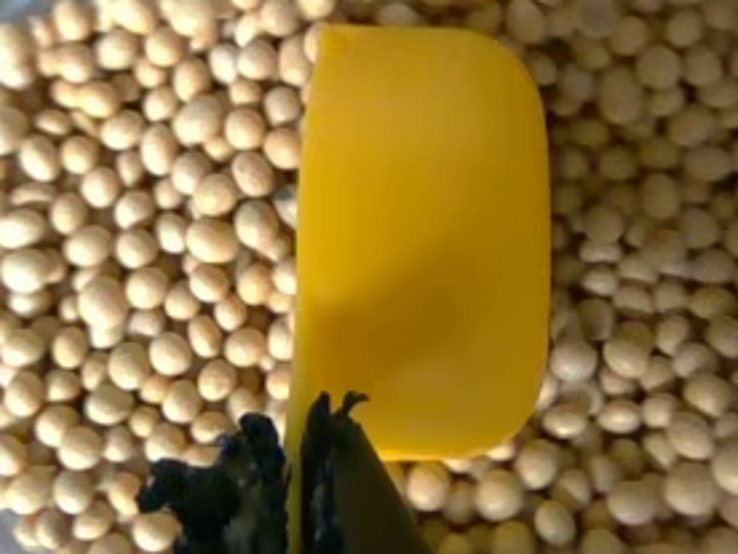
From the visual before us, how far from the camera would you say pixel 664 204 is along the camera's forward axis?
0.433 ft

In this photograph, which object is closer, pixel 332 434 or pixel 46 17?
pixel 332 434

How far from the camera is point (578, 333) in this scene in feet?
0.446

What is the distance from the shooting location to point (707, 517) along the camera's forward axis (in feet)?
0.442

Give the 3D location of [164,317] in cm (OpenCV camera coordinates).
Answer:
(-3.3, 0.6, 13.9)

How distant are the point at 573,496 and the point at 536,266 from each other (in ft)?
0.131

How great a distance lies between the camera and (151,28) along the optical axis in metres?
0.134

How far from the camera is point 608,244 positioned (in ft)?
0.438

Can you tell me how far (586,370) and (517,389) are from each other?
0.024m

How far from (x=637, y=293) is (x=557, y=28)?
0.041 meters

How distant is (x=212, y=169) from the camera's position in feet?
0.453

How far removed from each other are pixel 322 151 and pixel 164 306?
0.140ft

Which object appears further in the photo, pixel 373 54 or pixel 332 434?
pixel 373 54

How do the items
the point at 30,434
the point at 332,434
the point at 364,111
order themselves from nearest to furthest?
the point at 332,434, the point at 364,111, the point at 30,434

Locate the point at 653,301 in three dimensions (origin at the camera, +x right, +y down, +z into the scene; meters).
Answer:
(0.042, 0.003, 0.135)

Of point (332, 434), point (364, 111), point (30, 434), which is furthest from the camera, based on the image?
point (30, 434)

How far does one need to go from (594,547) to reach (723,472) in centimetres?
2.1

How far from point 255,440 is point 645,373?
0.067 meters

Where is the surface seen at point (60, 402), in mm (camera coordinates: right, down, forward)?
(-49, 20, 135)

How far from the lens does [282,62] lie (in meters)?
0.134

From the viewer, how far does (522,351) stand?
115 millimetres

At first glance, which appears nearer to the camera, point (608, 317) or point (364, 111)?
point (364, 111)

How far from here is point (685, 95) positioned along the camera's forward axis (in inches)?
5.13
